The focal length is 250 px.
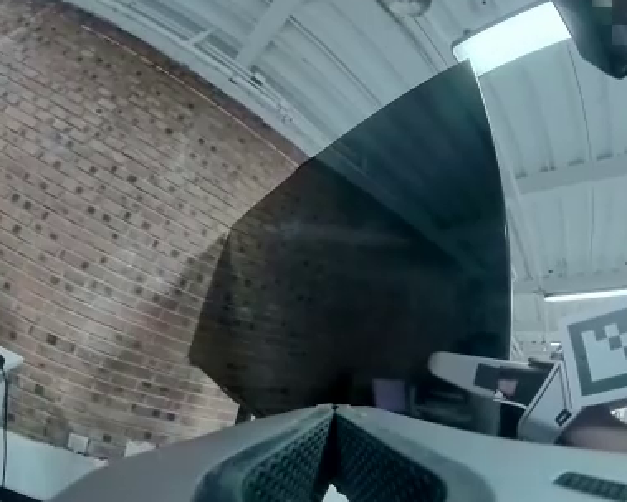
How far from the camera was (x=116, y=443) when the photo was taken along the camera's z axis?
0.776m

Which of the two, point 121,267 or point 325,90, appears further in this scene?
point 325,90

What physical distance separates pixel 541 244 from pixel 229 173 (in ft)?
10.024

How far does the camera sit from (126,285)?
100.2 centimetres

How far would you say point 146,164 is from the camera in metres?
1.154

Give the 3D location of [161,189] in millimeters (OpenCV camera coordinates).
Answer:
(-776, -329, 1186)

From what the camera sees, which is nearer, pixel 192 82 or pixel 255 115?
pixel 192 82

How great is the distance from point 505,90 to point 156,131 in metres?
2.051

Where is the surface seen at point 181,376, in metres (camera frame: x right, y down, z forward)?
(-0.658, 0.595, 1.049)

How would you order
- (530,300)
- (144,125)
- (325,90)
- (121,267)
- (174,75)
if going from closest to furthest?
(121,267)
(144,125)
(174,75)
(325,90)
(530,300)

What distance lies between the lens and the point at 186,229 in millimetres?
1228

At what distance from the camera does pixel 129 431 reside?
0.831m

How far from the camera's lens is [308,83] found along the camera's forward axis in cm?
168.8

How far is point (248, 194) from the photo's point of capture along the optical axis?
149.2 centimetres

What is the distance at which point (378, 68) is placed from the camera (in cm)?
144.8

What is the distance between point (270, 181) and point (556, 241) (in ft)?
9.407

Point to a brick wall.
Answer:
(65, 199)

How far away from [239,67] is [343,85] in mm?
708
